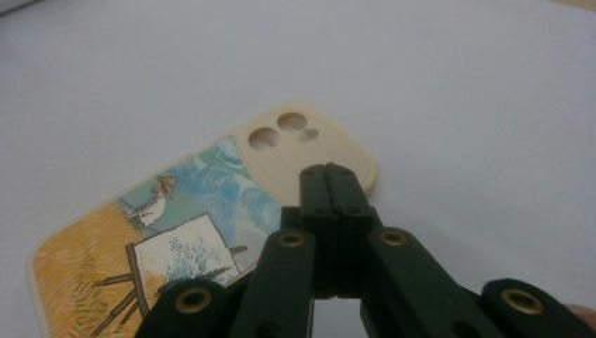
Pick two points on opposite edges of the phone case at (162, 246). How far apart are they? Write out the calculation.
Physical size ~ 16.5 cm
Edge pixels: (40, 317), (349, 139)
Size in pixels = sqrt((349 - 40)**2 + (317 - 139)**2) = 357 px
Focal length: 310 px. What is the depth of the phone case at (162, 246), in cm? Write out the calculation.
Distance from the camera = focal length * physical size / size in pixels = 310 * 16.5 / 357 = 14.3 cm
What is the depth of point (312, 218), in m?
0.074
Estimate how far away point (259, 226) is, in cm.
14.5
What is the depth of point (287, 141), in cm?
17.6
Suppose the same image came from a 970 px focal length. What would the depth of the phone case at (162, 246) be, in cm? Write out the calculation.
Distance from the camera = focal length * physical size / size in pixels = 970 * 16.5 / 357 = 44.8 cm
